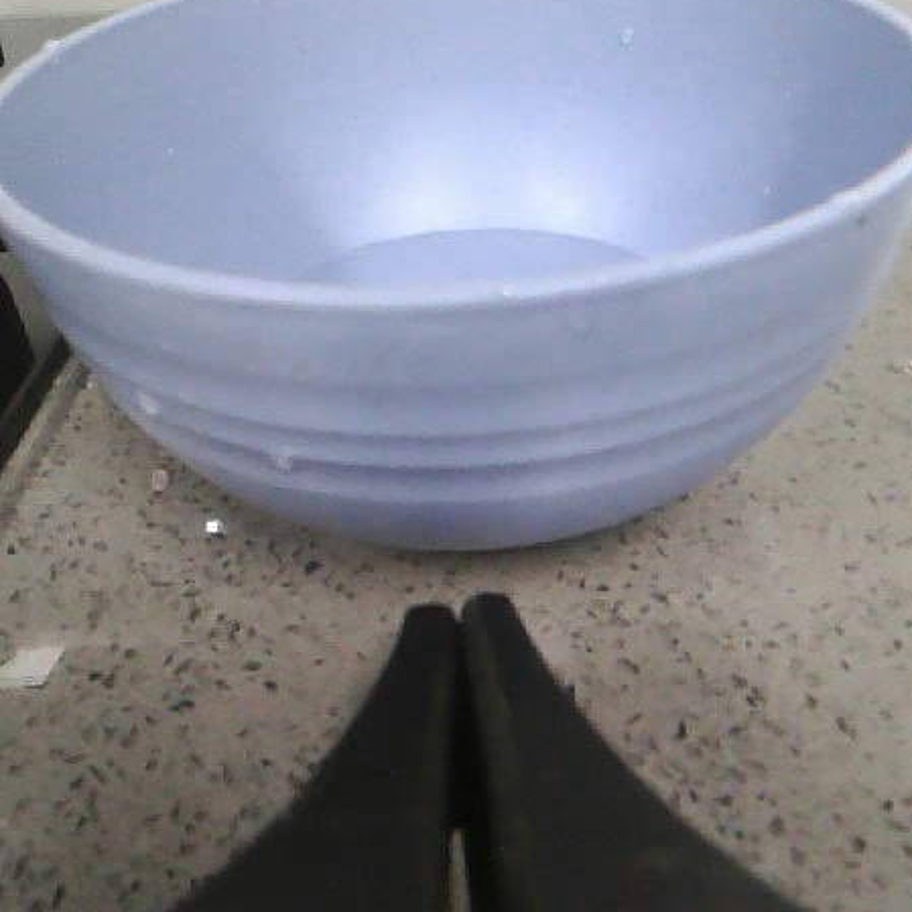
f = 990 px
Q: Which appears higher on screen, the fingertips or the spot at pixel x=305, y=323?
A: the spot at pixel x=305, y=323
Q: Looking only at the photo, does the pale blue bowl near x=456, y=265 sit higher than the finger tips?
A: yep
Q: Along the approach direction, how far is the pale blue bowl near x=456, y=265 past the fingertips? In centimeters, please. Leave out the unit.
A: 13.1
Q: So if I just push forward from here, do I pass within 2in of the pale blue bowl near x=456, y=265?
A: yep
